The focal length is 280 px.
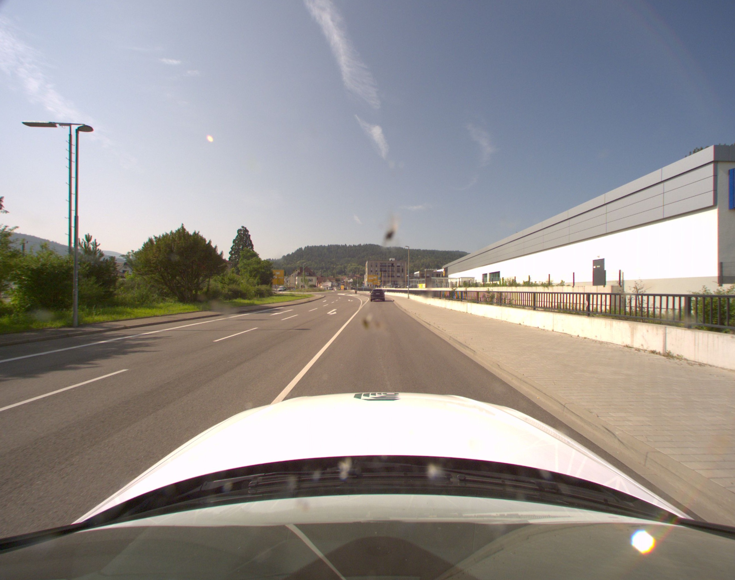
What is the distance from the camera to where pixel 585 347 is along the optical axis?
6537mm

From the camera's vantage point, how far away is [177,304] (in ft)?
69.7

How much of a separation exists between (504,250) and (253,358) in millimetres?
39279

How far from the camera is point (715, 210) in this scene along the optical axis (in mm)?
13787

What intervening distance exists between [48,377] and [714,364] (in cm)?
1224

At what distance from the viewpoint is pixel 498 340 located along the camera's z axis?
751 cm

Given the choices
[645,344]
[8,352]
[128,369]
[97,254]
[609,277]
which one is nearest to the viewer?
[128,369]

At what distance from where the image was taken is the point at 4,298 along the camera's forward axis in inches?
474

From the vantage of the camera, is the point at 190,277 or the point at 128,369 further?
the point at 190,277

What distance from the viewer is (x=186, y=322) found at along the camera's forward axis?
1408 cm

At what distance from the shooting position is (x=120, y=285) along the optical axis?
17722mm

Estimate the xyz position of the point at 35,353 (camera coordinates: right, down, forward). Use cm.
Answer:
(-887, 170, 723)

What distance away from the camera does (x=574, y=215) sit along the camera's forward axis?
78.0 feet

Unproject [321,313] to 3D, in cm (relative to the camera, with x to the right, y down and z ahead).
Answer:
(-337, 166, 1802)

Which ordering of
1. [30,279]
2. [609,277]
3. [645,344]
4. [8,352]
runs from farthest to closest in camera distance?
1. [609,277]
2. [30,279]
3. [8,352]
4. [645,344]

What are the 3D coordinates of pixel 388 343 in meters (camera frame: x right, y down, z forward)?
(0.47, 1.55, 7.90)

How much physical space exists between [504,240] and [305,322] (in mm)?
33985

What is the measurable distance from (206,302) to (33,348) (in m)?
15.5

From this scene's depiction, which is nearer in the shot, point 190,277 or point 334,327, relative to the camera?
point 334,327

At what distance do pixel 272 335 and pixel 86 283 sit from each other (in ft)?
46.0

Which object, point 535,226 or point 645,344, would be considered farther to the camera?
point 535,226

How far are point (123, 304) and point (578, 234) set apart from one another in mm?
34921

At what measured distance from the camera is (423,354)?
6.52 metres
